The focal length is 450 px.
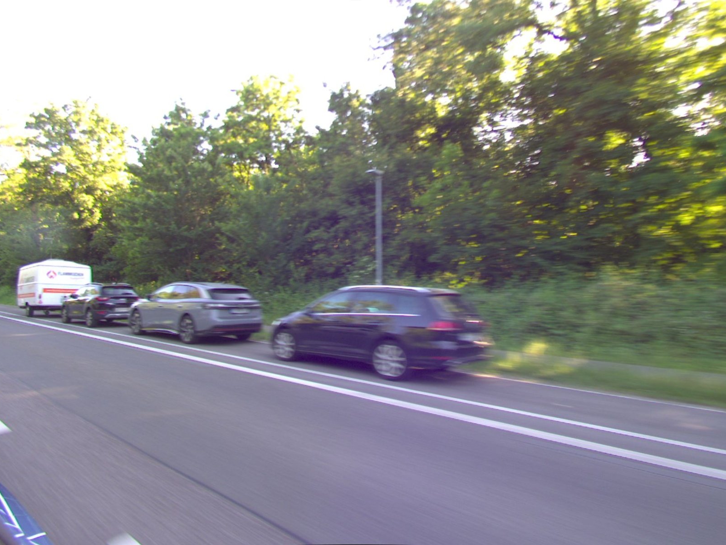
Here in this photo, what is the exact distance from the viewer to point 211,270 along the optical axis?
25210mm

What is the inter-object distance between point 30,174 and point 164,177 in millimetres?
24842

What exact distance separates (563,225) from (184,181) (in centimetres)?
1934

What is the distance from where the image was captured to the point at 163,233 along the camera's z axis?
24.1 metres

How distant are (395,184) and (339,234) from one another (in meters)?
3.46

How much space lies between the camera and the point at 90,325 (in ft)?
49.6

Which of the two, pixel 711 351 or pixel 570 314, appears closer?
pixel 711 351

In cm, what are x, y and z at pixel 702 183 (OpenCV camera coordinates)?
(975, -248, 1310)

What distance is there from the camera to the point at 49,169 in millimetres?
39071

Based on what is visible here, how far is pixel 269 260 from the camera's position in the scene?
2111 cm

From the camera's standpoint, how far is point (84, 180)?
136 feet

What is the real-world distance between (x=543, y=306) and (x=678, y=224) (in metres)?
6.81

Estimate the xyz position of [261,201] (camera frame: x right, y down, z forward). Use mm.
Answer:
(-4430, -2995, 19648)

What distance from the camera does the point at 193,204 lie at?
2474 cm

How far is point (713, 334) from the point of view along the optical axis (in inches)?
387

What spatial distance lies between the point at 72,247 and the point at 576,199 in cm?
4157

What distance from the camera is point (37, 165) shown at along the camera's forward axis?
1536 inches

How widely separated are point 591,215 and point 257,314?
12387 millimetres

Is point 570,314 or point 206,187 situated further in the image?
point 206,187

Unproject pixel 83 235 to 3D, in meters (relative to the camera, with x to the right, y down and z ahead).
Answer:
(-28.73, -3.68, 46.27)

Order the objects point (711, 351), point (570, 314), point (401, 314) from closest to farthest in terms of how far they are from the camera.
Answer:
point (401, 314) < point (711, 351) < point (570, 314)

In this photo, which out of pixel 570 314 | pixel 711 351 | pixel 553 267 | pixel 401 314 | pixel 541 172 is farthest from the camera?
pixel 541 172

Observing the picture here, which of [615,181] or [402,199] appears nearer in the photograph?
[615,181]
